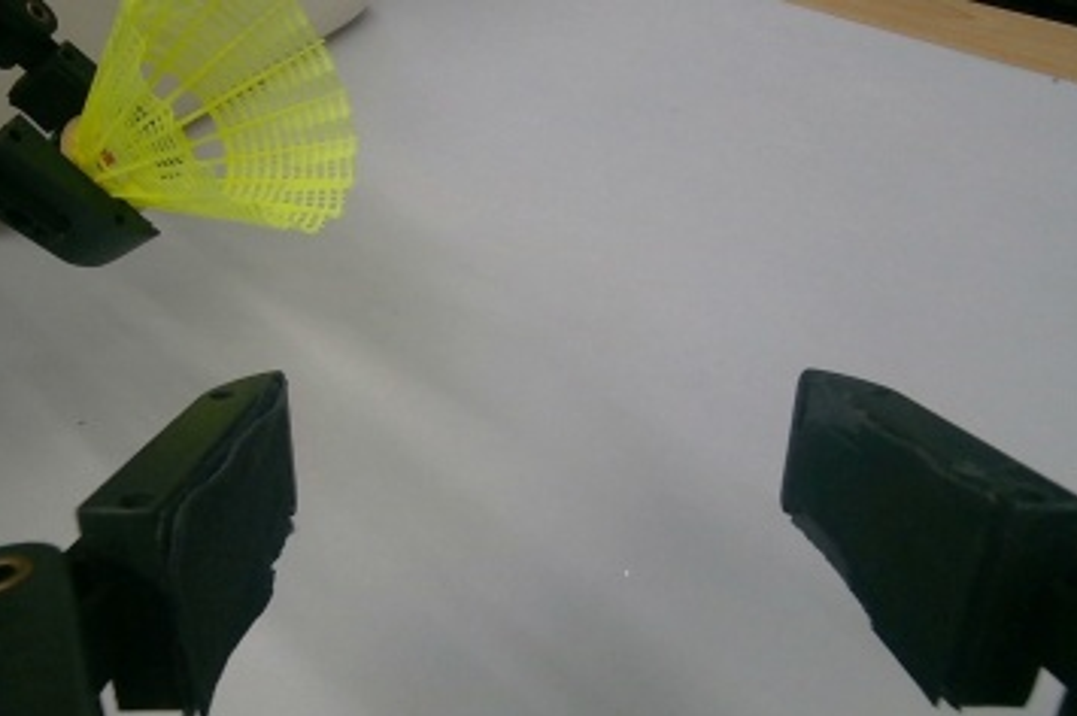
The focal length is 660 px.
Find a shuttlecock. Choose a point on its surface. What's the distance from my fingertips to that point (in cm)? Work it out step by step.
Where the fingertips would meet: pixel (533, 402), depth ≈ 11.2 cm
Shuttlecock: pixel (219, 77), depth ≈ 15.8 cm
Forward = object depth - fingertip depth = 15.8 - 11.2 = 4.6 cm
Right of the fingertips ≈ -7.2 cm
Down from the fingertips ≈ -7.5 cm
Distance = sqrt(forward^2 + right^2 + down^2) = sqrt(4.6^2 + (-7.2)^2 + (-7.5)^2) = 11.4 cm
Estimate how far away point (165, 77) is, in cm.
15.9
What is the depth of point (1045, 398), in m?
0.20
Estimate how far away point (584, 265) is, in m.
0.25
